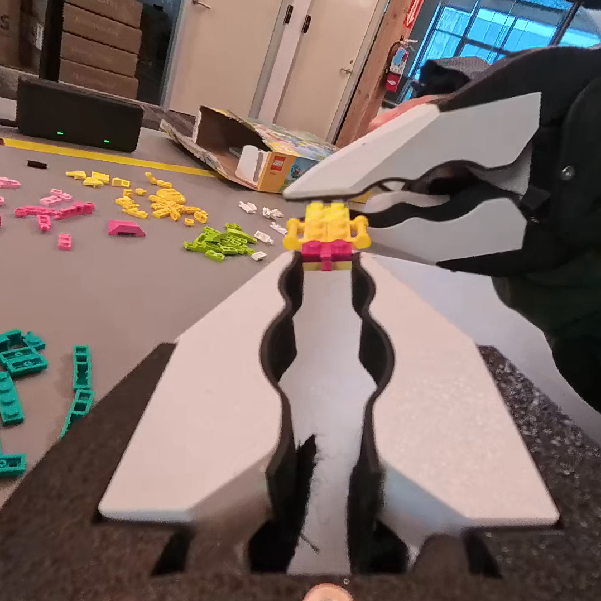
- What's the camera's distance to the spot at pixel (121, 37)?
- ~3.631m
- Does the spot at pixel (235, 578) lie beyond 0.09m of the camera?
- no
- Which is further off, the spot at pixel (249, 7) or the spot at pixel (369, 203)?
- the spot at pixel (249, 7)
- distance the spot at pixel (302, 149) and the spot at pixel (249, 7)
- ~4.181m
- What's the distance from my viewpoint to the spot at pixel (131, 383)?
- ~0.087m
